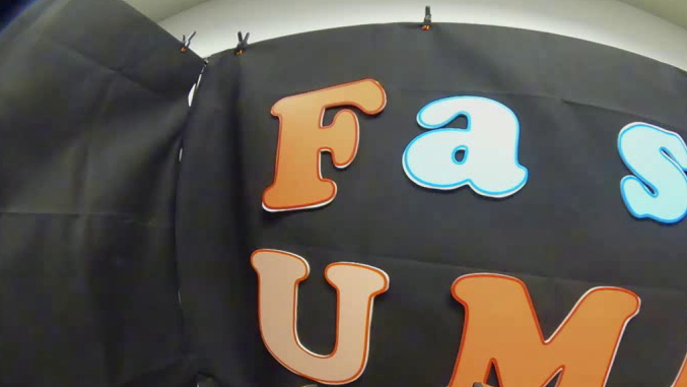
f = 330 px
In terms of distance to the camera, between the point at (242, 244) and the point at (615, 177) the larger belongs to the point at (242, 244).
In this image, the depth of the point at (554, 303) is roughly 43 centimetres.
The point at (390, 119) has a depth from the camera of 64 centimetres.
The point at (651, 261) sits 37 centimetres from the camera.
The depth of the point at (610, 164) is 45 centimetres.
Measured from the camera, the point at (342, 386) is 55 centimetres away.
The actual distance between the point at (615, 177) and the point at (342, 386) is close to 72 centimetres.
